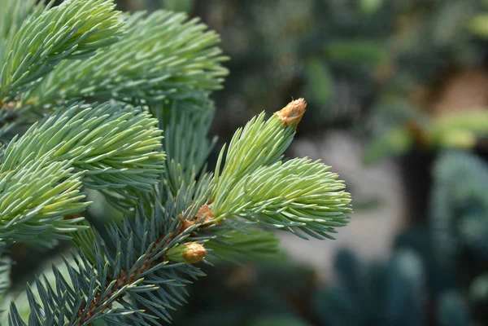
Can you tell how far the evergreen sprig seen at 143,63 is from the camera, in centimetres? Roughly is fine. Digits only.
32
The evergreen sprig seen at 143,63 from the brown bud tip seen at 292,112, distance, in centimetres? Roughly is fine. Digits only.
8
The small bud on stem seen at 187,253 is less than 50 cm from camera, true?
Yes
